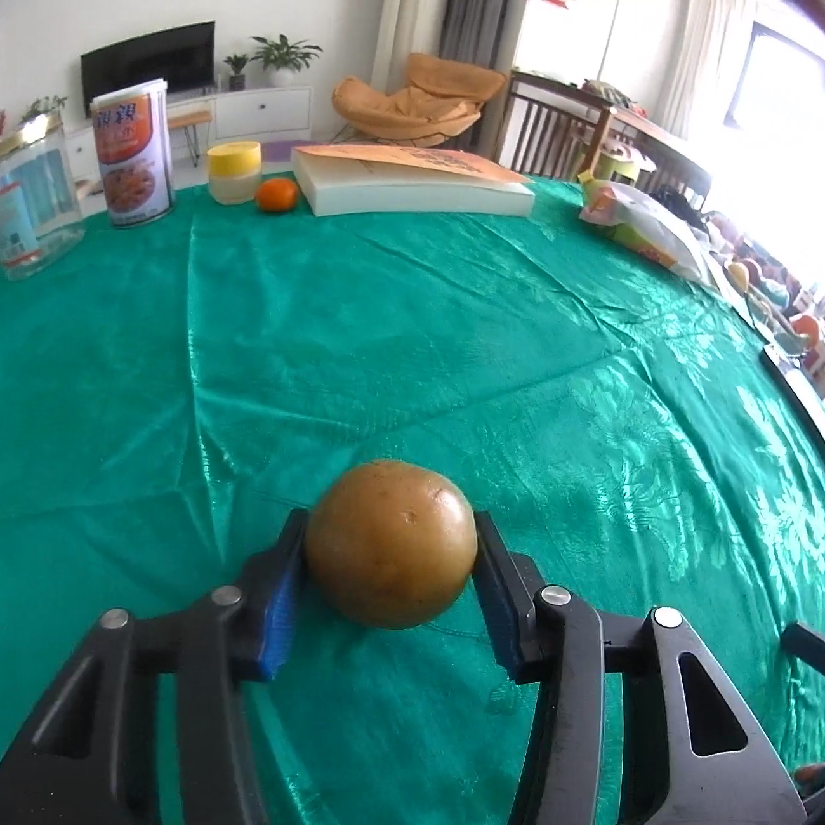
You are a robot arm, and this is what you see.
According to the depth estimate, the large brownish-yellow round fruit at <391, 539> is 8.6 cm from the camera.
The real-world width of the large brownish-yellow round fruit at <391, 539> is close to 4.3 cm.
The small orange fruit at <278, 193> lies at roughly 25.1 cm from the camera.
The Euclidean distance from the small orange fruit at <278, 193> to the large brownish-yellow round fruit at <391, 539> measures 27.1 cm.
